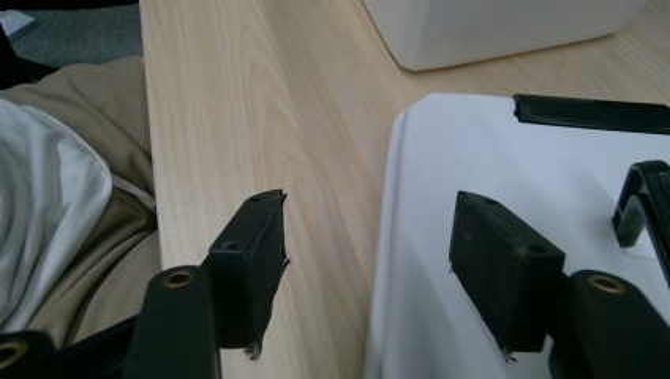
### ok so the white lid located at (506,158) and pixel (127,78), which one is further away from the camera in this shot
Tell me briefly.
Pixel (127,78) is the more distant one.

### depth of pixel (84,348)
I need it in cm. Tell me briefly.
I'd estimate 6 cm.

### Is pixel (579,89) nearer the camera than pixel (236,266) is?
no

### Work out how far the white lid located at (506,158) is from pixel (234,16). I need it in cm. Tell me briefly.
Close to 21 cm.

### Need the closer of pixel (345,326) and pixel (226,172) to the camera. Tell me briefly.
Pixel (345,326) is closest.

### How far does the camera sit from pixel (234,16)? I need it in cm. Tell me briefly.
That's 25 cm.

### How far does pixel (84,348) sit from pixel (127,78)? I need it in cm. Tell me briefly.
Roughly 34 cm in a straight line.

